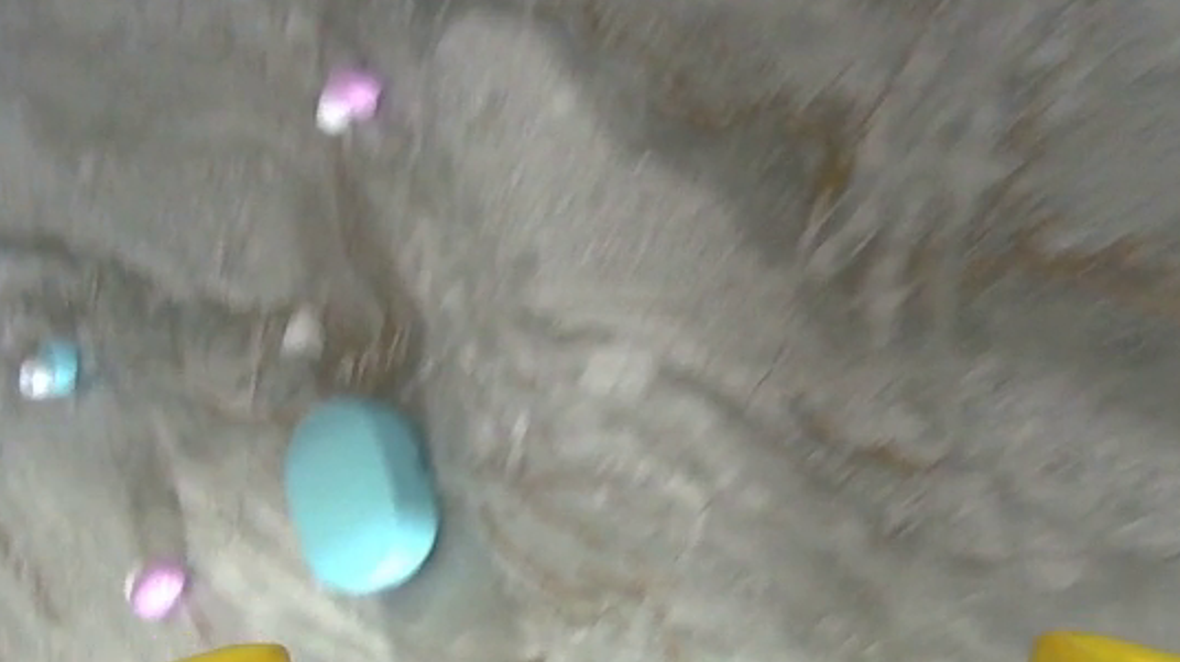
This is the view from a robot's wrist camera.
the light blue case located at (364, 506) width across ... 46 mm
